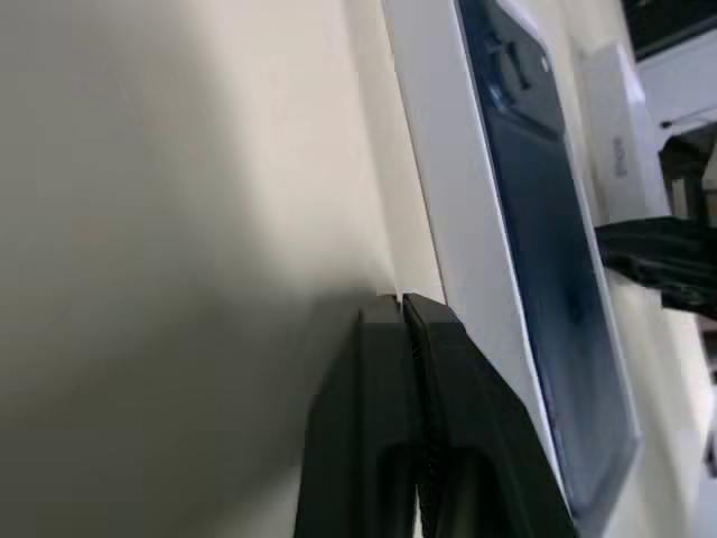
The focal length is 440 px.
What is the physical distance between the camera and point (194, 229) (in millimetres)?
77

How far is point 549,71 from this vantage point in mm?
197

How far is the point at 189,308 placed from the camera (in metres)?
0.074

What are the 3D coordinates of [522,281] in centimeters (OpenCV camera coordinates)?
(4.5, 0.2, 11.9)

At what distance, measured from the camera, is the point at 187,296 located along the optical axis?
74 millimetres

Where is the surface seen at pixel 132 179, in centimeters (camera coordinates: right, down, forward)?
(-3.6, -1.5, 7.1)

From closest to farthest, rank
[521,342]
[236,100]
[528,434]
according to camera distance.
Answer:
[528,434], [236,100], [521,342]

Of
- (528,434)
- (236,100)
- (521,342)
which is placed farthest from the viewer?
(521,342)

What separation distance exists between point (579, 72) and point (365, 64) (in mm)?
295

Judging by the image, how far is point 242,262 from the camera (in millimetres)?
82

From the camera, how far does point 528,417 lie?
6.4 cm

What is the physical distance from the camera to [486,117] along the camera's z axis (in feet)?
0.402

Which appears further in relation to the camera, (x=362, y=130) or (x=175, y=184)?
(x=362, y=130)

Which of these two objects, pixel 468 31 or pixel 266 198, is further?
pixel 468 31

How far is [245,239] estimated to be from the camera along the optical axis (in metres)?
0.083

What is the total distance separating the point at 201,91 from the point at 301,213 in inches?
1.19

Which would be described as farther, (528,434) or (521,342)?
(521,342)

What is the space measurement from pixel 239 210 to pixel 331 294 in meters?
0.027

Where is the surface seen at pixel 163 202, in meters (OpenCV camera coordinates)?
(-0.033, -0.012, 0.074)

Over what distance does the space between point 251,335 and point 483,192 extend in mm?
73

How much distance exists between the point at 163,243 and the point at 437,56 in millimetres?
92

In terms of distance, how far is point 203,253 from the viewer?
0.077m

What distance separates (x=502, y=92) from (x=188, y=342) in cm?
11.8
